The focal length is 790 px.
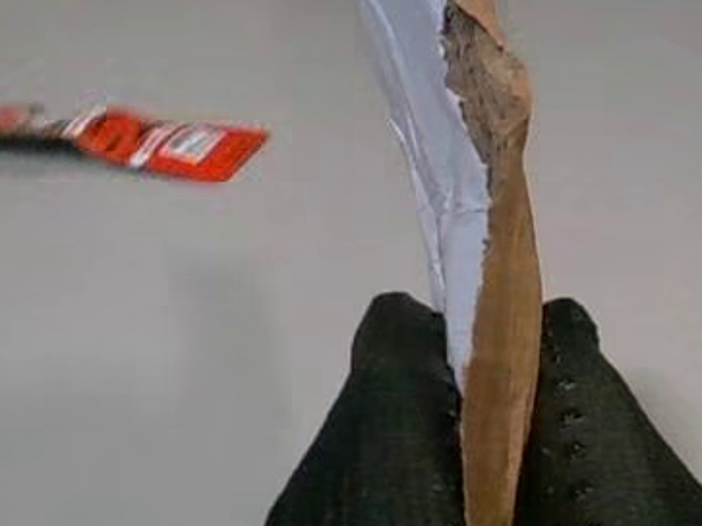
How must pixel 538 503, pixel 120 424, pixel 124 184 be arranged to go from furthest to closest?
pixel 124 184 > pixel 120 424 > pixel 538 503

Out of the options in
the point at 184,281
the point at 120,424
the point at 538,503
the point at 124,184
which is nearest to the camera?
the point at 538,503

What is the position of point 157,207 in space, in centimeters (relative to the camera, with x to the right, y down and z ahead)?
(-7.8, -2.2, 32.3)

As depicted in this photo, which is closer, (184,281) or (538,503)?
(538,503)

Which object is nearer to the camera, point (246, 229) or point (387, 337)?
point (387, 337)

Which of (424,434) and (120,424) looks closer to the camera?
(424,434)

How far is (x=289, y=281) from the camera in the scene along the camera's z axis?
0.267 meters

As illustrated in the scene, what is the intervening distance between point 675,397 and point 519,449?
0.515 feet

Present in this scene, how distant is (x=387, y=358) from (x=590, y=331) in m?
0.023

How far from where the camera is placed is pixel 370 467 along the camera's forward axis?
62 mm

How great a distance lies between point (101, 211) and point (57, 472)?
0.464ft

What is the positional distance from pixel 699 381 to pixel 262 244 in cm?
15.7

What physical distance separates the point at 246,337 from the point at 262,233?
0.063 meters

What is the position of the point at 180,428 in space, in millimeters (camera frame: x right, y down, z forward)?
(-46, 45, 215)

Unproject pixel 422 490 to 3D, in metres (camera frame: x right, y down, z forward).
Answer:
(0.005, 0.017, 0.060)

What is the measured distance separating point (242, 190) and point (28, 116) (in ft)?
0.497

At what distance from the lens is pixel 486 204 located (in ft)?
0.232

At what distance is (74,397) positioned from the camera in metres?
0.231

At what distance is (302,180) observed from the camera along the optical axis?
12.97 inches

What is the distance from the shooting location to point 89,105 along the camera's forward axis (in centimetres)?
41.8

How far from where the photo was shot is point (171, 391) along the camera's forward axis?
0.747 ft

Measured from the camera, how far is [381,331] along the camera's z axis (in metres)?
0.080

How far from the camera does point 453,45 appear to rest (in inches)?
3.36
